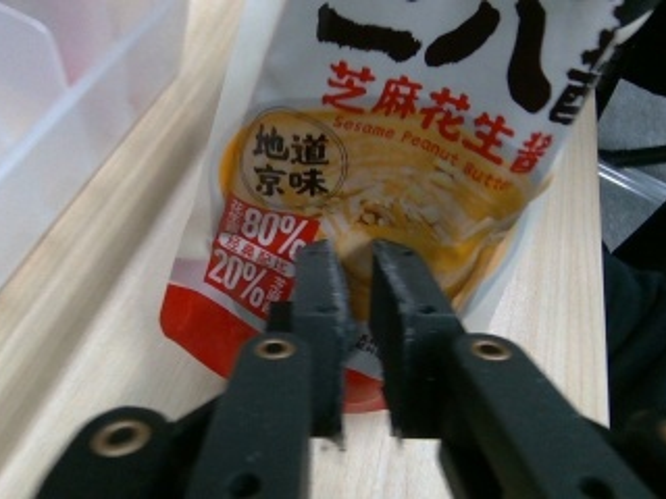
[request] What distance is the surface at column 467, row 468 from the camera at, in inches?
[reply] about 2.7 inches
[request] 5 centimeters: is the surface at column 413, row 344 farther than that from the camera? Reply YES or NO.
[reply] YES
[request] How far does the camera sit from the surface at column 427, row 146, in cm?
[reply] about 10.7 centimeters
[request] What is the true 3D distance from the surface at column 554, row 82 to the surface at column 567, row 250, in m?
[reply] about 0.146 meters
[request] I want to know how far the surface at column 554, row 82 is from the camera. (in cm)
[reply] about 9.1 centimeters
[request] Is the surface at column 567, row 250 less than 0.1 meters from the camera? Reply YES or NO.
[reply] NO
